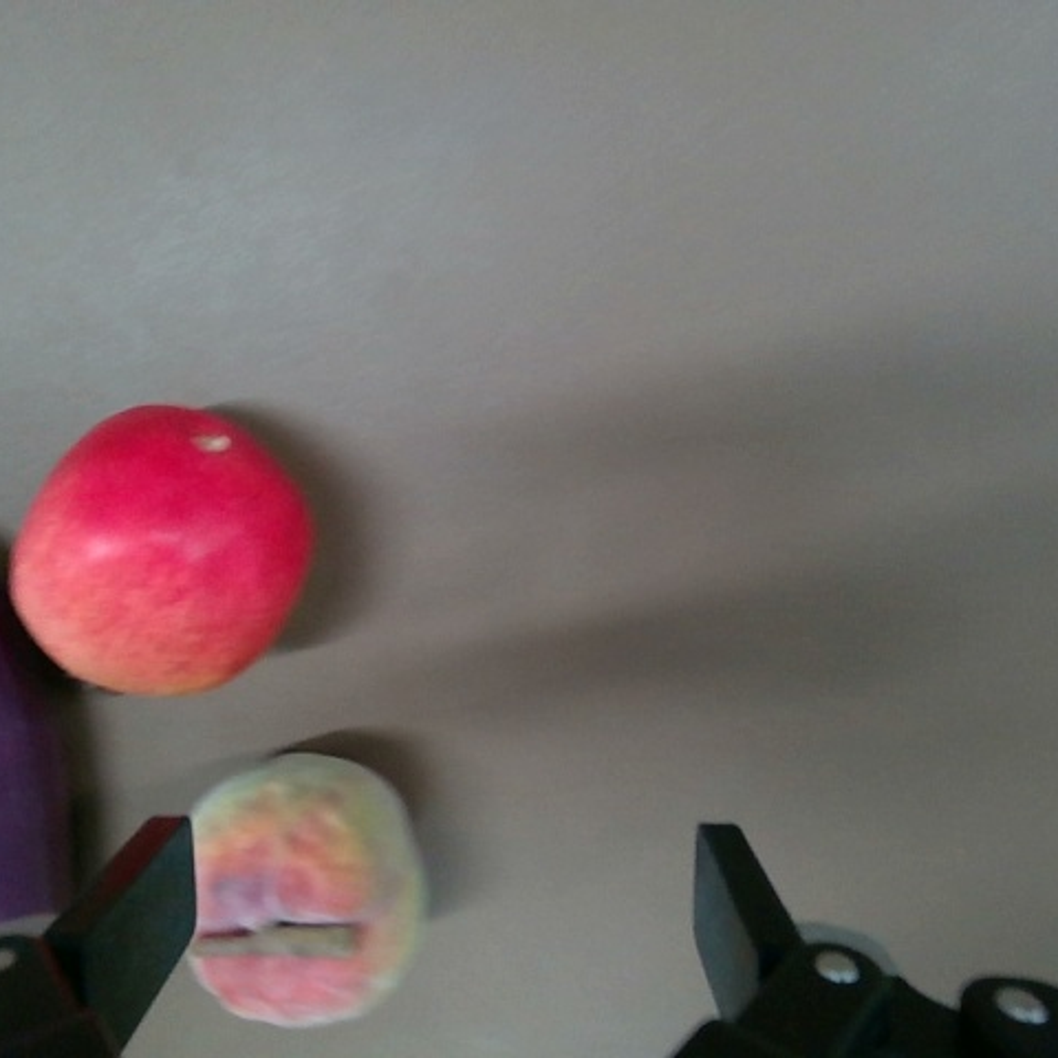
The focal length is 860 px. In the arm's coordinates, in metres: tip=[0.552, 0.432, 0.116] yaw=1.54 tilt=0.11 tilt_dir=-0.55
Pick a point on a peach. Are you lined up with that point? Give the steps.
Peach: at (309, 871)
Where the gripper would land: (490, 639)
Gap right in the picture ≈ -0.047 m
Gap up in the picture ≈ -0.047 m
Picture right, in the arm's axes = (cos(yaw), sin(yaw)) = (cos(1.54), sin(1.54)) = (0.031, 1.000)
Picture up, in the arm's axes = (-sin(yaw), cos(yaw)) = (-1.000, 0.031)
Move = gap right * picture right + gap up * picture up = -0.047 * (0.031, 1.000) + (-0.047) * (-1.000, 0.031) = (0.046, -0.048) m
Goal = tip + move = (0.552, 0.432) + (0.046, -0.048) = (0.598, 0.384) m
Distance to move = sqrt(0.046^2 + (-0.048)^2) = 0.066 m
Lined up (within 0.02 m)? 0.066 >= 0.02, so no
